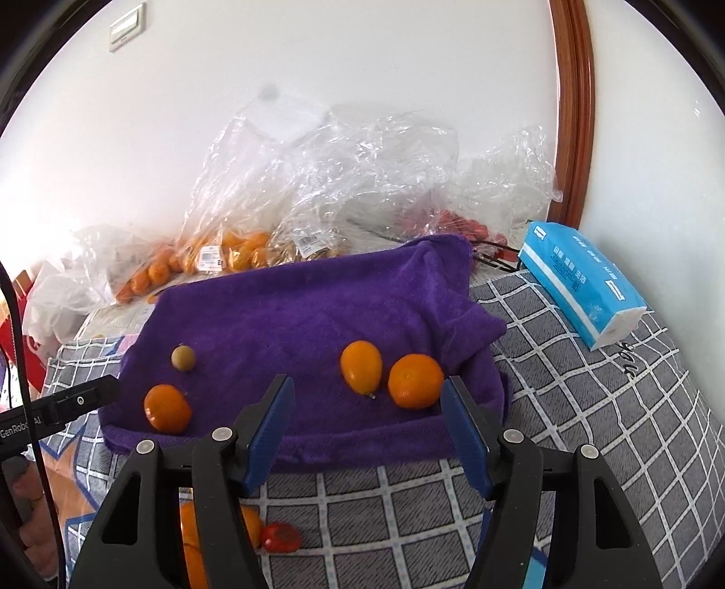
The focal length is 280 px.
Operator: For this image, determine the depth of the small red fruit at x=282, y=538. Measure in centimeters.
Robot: The depth is 11.6 cm.
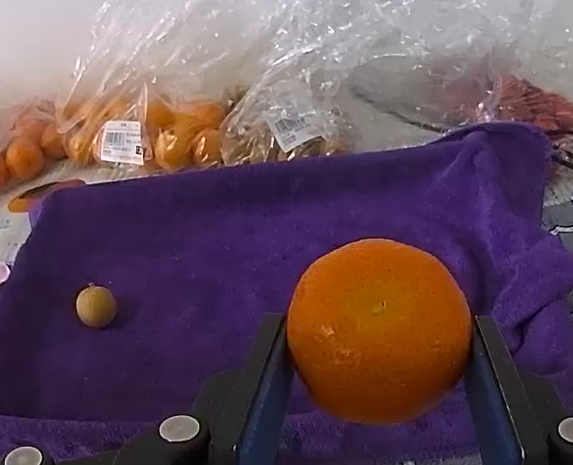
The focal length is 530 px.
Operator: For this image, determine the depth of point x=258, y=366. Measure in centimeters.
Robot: The depth is 9.9 cm.
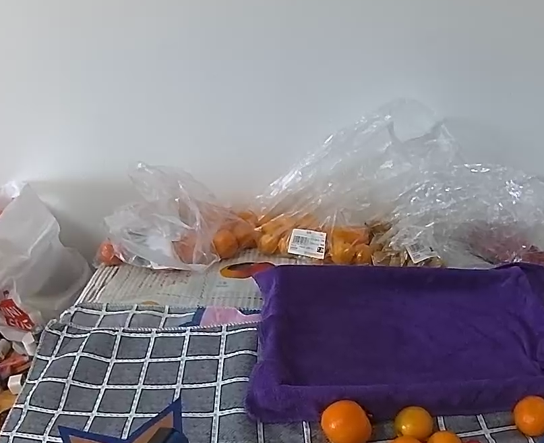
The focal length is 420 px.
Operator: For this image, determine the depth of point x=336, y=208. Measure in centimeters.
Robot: The depth is 58.7 cm.
